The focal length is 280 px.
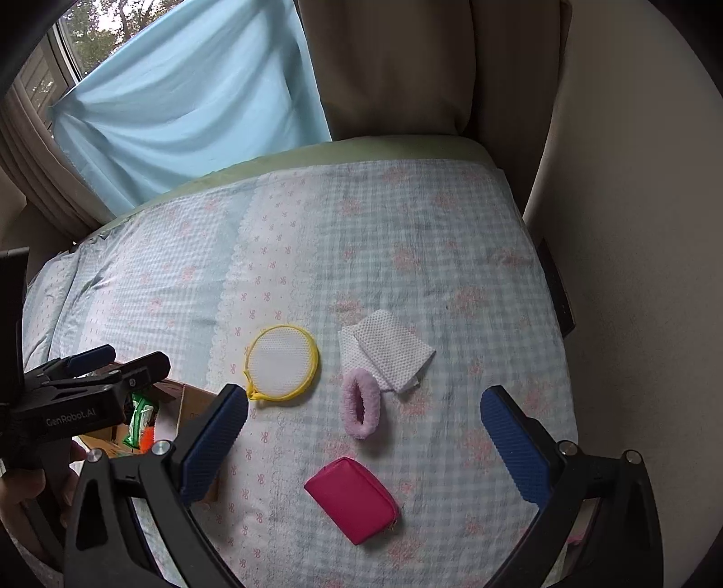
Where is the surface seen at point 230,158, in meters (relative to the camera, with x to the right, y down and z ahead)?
(-0.486, -0.557, 0.840)

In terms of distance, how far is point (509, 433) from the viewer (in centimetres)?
8.2

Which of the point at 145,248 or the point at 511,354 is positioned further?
the point at 145,248

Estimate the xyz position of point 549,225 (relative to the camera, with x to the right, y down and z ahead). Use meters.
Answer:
(0.473, -0.208, 0.558)

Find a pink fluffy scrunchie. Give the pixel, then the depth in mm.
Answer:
(360, 408), 299 mm

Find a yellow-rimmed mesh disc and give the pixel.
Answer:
[281,363]

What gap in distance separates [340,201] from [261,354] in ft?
1.010

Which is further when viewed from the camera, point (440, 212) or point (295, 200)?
point (295, 200)

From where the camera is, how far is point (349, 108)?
0.553 metres

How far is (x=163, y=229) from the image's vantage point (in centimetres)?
59.5

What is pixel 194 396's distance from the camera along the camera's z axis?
293mm

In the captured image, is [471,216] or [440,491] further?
[471,216]

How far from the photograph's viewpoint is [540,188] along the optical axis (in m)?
0.565

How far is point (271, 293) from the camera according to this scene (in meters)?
0.431

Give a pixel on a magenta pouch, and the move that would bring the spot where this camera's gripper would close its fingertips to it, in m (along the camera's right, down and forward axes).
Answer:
[353,499], offset (-0.010, 0.169, 0.118)

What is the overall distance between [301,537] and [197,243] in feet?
1.934

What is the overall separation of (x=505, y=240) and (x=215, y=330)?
0.502 metres

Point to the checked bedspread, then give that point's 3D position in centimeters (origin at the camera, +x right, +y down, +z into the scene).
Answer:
(407, 235), at (7.4, -11.5, 43.2)

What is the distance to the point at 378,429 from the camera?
12.45 inches

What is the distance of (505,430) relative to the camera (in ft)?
0.281

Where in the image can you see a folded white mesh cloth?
(391, 351)

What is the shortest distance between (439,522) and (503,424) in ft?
0.867
